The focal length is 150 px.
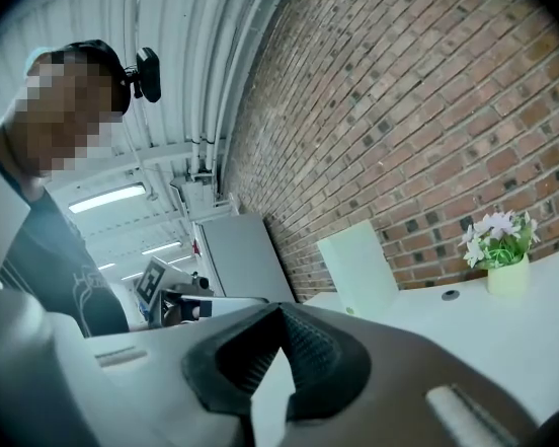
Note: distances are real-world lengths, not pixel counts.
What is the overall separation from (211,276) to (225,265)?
128 mm

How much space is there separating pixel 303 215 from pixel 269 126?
0.686 metres

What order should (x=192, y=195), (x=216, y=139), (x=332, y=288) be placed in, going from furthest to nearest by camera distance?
(x=192, y=195) → (x=216, y=139) → (x=332, y=288)

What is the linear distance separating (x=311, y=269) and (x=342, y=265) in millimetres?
633

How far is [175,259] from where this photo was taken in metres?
3.796

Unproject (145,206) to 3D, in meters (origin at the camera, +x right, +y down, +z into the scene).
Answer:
(-2.783, -0.372, 2.576)

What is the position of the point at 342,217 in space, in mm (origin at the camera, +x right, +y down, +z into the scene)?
(305, -30, 709)

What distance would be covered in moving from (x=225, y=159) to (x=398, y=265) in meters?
2.273

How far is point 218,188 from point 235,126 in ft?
4.864

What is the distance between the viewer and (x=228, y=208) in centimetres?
185.4

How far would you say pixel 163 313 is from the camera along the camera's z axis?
0.447ft

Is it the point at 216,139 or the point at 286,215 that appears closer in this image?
the point at 286,215

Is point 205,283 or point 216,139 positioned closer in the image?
point 205,283

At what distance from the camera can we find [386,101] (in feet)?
1.297

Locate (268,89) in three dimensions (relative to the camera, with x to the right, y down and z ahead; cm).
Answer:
(-7.4, -95.0, 89.1)

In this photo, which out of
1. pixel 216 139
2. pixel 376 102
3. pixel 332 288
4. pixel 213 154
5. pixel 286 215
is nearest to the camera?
pixel 376 102

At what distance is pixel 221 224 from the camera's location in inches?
45.47

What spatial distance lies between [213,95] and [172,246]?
13.678 ft

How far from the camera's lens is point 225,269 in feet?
3.431

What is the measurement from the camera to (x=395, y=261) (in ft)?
1.722

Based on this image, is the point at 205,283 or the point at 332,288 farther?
the point at 332,288

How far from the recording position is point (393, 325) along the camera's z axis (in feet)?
1.128

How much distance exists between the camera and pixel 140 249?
3.480 metres
